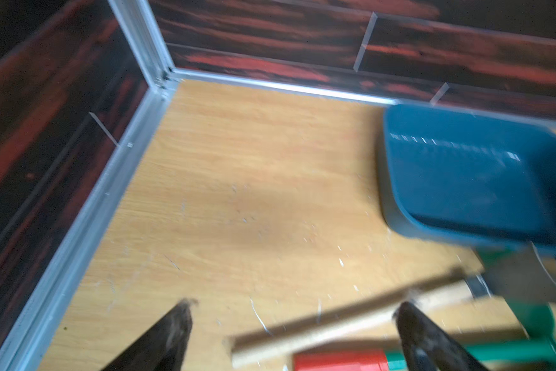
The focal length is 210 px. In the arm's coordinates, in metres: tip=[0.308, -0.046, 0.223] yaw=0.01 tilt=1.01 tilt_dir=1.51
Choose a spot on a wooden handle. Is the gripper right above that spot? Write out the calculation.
Wooden handle: at (283, 344)
Where the gripper would land: (268, 321)
Gap right in the picture ≈ 0.019 m
Gap up in the picture ≈ -0.025 m
Picture right, in the arm's axes = (cos(yaw), sin(yaw)) = (cos(0.01), sin(0.01)) = (1.000, 0.010)
Picture up, in the arm's axes = (-sin(yaw), cos(yaw)) = (-0.010, 1.000)
Move = gap right · picture right + gap up · picture up = 0.019 · (1.000, 0.010) + (-0.025) · (-0.010, 1.000) = (0.019, -0.025) m
New position = tip + move = (0.308, -0.046) + (0.019, -0.025) = (0.327, -0.071) m
Length of the move = √(0.019² + (-0.025)²) = 0.031 m
Lined up (within 0.02 m)? 0.031 ≥ 0.02, so no
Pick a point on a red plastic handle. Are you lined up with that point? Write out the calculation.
Red plastic handle: at (333, 366)
Where the gripper would land: (268, 321)
Gap right in the picture ≈ 0.081 m
Gap up in the picture ≈ -0.045 m
Picture right, in the arm's axes = (cos(yaw), sin(yaw)) = (cos(0.01), sin(0.01)) = (1.000, 0.010)
Picture up, in the arm's axes = (-sin(yaw), cos(yaw)) = (-0.010, 1.000)
Move = gap right · picture right + gap up · picture up = 0.081 · (1.000, 0.010) + (-0.045) · (-0.010, 1.000) = (0.081, -0.044) m
New position = tip + move = (0.308, -0.046) + (0.081, -0.044) = (0.389, -0.090) m
Length of the move = √(0.081² + (-0.044)²) = 0.092 m
Lined up (within 0.02 m)? 0.092 ≥ 0.02, so no
